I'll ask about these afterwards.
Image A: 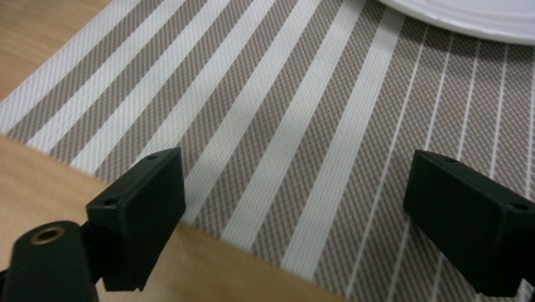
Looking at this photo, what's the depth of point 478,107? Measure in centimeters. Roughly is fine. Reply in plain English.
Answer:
Relative to the camera, point 478,107 sits at a depth of 12 cm.
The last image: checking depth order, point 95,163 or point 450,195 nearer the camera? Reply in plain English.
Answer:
Checking point 95,163 against point 450,195, the one with less depth is point 450,195.
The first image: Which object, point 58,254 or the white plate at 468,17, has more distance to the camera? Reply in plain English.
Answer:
Of point 58,254 and the white plate at 468,17, the one sitting further away is the white plate at 468,17.
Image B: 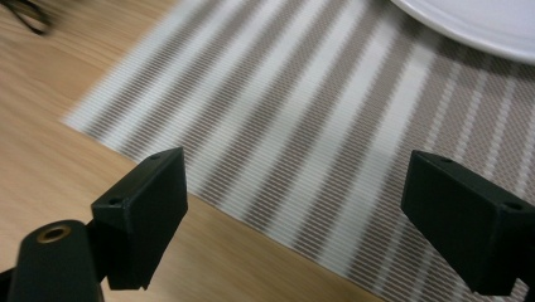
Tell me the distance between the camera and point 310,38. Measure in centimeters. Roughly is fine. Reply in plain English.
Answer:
The depth at point 310,38 is 15 cm.
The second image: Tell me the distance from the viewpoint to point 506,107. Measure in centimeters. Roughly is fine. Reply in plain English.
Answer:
From the look of it, point 506,107 is 13 cm from the camera.
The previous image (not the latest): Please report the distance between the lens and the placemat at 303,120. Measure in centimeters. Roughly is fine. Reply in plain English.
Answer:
The distance between the lens and the placemat at 303,120 is 12 cm.
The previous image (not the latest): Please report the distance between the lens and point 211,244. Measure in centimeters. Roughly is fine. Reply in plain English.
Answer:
The camera is separated from point 211,244 by 10 cm.
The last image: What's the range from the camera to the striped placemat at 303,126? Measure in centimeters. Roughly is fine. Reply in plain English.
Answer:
The camera sees the striped placemat at 303,126 at a depth of 13 cm.
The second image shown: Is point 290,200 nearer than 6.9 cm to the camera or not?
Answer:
No.
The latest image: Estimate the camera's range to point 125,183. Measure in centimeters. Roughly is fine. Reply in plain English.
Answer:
The camera is separated from point 125,183 by 7 cm.
